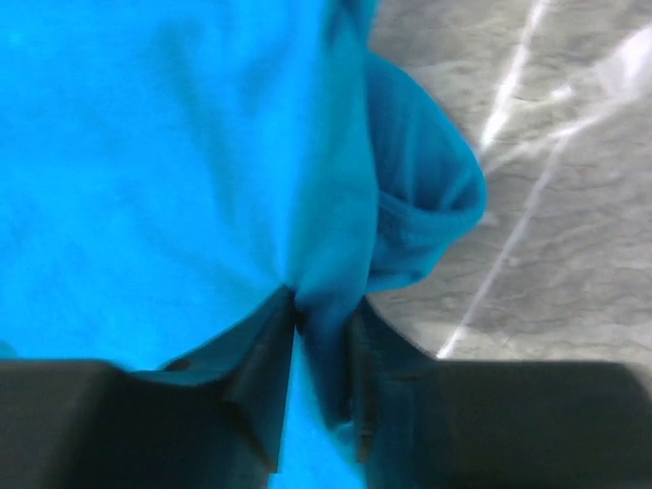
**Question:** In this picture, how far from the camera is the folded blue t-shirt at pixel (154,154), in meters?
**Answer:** 0.136 m

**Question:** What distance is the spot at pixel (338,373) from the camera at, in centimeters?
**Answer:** 13.0 cm

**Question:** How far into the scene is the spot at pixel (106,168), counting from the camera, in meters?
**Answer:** 0.141 m

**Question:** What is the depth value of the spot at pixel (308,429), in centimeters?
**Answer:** 16.3 cm

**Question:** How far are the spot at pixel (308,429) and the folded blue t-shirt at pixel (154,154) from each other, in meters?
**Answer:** 0.121 m

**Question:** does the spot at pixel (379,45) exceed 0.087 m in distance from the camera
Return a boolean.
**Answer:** true

